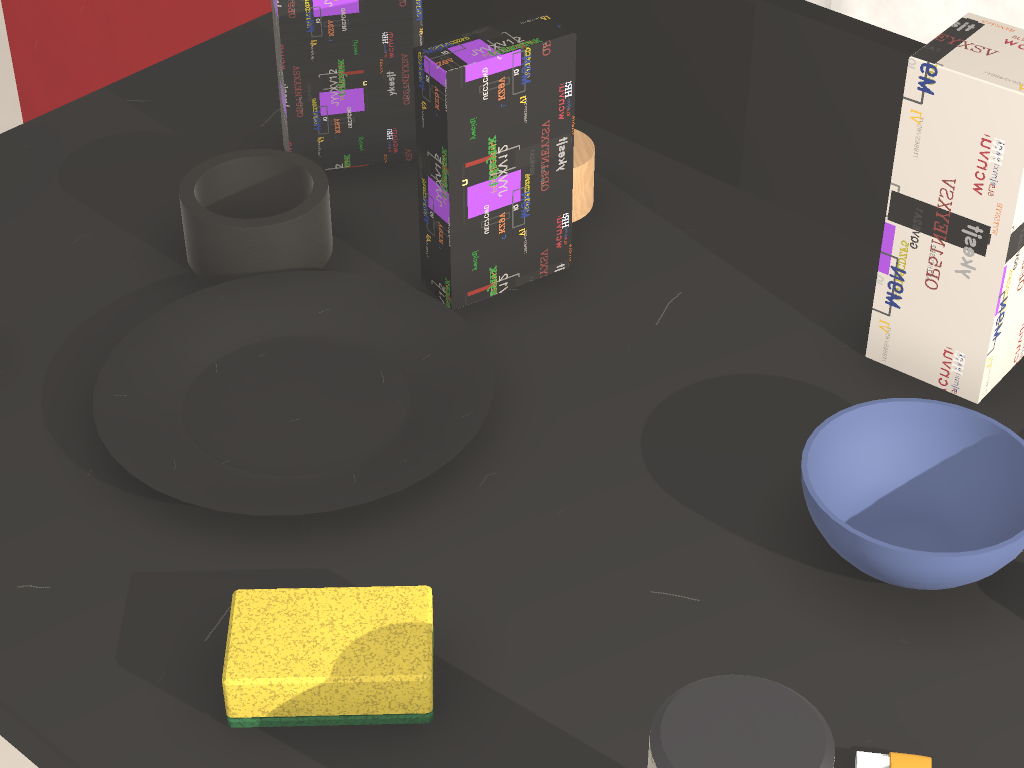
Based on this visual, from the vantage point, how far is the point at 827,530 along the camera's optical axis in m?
0.944

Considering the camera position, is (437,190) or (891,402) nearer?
(891,402)

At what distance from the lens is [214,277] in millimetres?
1184

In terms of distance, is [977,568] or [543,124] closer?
[977,568]

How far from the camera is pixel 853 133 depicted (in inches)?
49.20

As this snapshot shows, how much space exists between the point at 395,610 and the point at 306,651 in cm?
5.0

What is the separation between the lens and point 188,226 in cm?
117.8

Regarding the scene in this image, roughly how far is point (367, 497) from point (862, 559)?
0.862 feet

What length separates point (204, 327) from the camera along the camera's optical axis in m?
1.131

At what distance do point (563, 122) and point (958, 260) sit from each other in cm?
25.3

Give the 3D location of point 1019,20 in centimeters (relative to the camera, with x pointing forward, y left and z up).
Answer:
(210.5, -57.5, 41.2)

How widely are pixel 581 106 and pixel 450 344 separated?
14.52 inches

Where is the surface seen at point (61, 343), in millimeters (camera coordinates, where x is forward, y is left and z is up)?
(1137, 276, 25)

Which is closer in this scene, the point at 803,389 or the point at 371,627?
the point at 371,627

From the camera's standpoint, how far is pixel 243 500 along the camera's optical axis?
0.999 metres

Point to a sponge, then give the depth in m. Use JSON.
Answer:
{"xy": [329, 656], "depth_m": 0.885}

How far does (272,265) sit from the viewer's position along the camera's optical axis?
1173mm

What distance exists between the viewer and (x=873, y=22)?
2.209m
